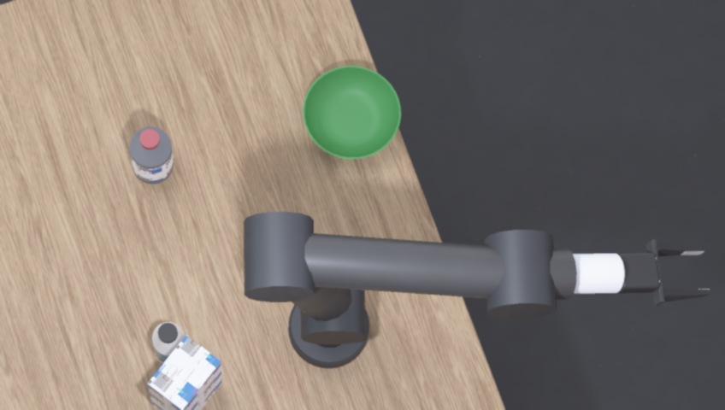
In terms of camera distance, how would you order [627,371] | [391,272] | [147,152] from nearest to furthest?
[391,272] < [147,152] < [627,371]

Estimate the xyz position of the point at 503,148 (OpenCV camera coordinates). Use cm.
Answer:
(29.0, -11.7, 460.1)

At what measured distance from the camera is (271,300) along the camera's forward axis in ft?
10.257

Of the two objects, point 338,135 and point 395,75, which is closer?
point 338,135

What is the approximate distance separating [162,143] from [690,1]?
63.02 inches

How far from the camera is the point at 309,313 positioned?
3.291m

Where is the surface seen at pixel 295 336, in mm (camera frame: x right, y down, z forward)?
(-105, 207, 3517)

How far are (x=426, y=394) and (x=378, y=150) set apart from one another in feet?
1.306

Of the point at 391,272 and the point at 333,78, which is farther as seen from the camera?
the point at 333,78

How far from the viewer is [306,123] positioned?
3.610m

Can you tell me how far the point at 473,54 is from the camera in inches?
183.20

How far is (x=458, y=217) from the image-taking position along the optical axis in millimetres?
4556

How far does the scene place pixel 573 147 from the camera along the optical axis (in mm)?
4610

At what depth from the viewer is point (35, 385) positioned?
3510 millimetres

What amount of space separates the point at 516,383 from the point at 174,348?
1.199 meters

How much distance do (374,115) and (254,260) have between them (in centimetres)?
64.7

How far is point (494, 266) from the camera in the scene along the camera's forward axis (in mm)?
3117
